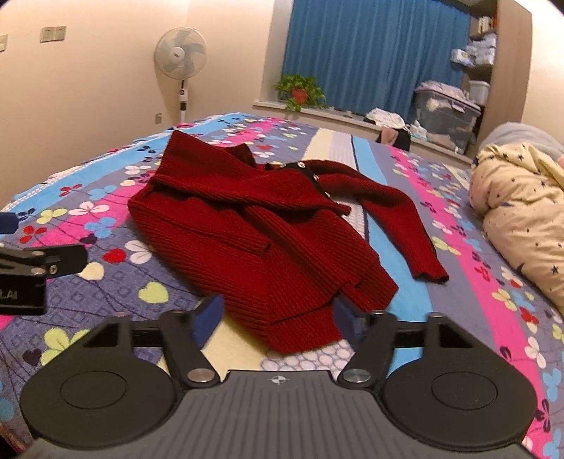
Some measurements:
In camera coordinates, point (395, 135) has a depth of 186.1 centimeters.
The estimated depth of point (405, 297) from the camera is 36.3 centimeters.
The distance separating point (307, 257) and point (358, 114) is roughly 253.3 centimeters.
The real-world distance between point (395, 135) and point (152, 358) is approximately 216.7 centimeters.
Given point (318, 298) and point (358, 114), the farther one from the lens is point (358, 114).
